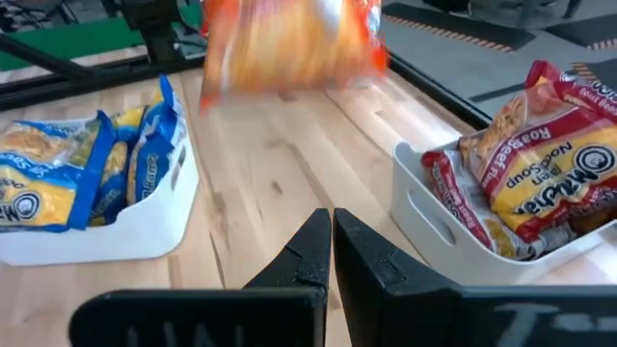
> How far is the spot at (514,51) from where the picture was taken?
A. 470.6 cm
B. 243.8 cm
B
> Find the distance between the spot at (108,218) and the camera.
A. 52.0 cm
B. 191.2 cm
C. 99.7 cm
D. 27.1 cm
D
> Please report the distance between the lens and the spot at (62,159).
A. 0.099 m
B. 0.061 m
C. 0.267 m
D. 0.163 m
C
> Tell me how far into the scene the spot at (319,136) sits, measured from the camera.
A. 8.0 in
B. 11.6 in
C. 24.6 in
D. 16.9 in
D
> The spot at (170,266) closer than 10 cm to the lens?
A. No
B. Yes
A
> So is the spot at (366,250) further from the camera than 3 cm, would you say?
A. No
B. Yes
B
